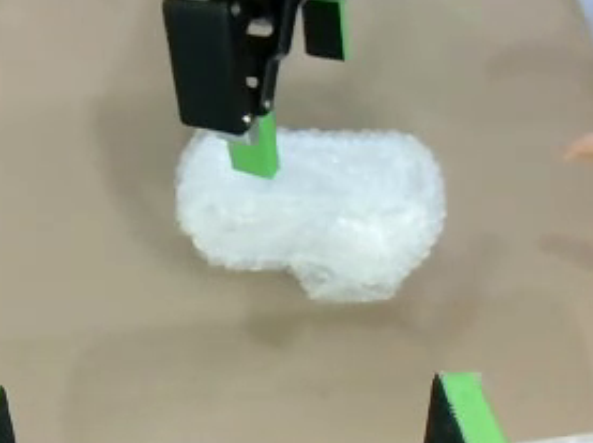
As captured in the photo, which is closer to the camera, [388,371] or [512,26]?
[388,371]

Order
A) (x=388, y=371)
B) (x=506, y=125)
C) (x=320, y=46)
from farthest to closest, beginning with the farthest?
(x=506, y=125) → (x=388, y=371) → (x=320, y=46)

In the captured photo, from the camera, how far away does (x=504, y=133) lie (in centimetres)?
55.7

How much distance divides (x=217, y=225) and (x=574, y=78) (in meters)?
0.316

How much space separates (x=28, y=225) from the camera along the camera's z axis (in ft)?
1.677

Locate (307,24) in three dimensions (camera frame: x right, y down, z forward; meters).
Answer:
(0.007, -0.102, 0.396)

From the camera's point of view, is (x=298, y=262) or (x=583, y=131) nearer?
(x=298, y=262)

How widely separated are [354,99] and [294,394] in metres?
0.217

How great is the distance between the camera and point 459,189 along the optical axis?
0.538 meters

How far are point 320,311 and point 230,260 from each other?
7.2cm

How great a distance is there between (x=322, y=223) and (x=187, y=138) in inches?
5.87

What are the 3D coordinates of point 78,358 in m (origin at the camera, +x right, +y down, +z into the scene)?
(-0.137, 0.088, 0.478)

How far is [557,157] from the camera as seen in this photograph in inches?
21.71

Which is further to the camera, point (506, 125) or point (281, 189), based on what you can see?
point (506, 125)

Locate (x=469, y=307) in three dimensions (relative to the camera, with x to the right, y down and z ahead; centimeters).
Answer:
(11.5, 5.7, 50.5)

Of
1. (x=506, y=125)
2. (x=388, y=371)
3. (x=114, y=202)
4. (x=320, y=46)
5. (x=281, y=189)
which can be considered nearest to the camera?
(x=320, y=46)

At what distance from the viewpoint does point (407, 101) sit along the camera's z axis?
56.3 centimetres

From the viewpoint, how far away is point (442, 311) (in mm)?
504

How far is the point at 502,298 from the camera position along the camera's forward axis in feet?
1.668

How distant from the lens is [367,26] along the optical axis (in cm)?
58.7

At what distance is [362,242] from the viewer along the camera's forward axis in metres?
0.440

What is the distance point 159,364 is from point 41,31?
0.280 meters

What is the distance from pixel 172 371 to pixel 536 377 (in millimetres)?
234
